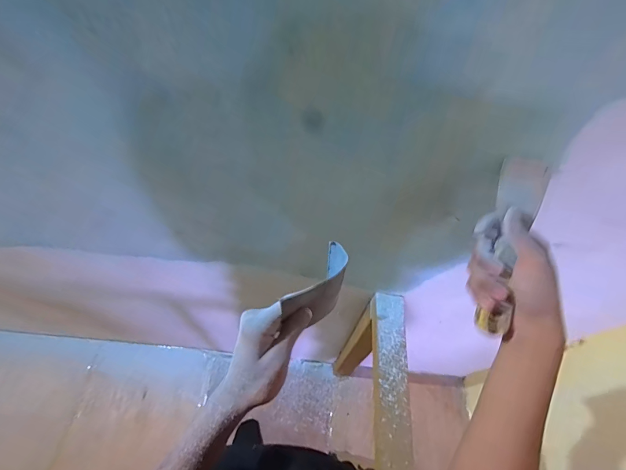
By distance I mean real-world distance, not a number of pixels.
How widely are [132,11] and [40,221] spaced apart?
110.0 cm

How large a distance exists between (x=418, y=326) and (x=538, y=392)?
4.203 feet

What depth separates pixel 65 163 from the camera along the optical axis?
102.1cm

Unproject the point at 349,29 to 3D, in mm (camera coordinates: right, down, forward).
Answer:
(30, -167, 282)

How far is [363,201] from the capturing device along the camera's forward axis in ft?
1.531

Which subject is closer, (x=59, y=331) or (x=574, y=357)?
(x=574, y=357)

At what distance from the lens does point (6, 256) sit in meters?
1.177

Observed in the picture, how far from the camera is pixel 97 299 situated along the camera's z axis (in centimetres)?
149.5

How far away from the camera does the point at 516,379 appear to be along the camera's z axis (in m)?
0.356

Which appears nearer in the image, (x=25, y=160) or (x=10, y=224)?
(x=25, y=160)

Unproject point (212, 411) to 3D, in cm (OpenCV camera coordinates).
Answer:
(-10.3, 18.2, 35.6)

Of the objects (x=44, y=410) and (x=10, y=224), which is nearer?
(x=10, y=224)

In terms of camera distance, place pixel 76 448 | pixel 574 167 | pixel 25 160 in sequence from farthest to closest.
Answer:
pixel 76 448 → pixel 25 160 → pixel 574 167

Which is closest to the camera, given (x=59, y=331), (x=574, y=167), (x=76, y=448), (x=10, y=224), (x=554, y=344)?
(x=554, y=344)

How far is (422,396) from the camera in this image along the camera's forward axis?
1.510 m

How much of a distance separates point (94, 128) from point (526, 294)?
1.158m

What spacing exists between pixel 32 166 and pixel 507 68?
3.662ft

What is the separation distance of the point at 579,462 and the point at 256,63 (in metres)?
1.189

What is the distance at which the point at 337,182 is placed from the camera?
0.443 m

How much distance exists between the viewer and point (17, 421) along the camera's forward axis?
1442 mm

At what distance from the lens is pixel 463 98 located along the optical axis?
1.064 ft

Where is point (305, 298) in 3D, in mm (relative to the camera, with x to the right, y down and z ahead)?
(-8, 65, 350)

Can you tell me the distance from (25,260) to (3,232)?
187 mm
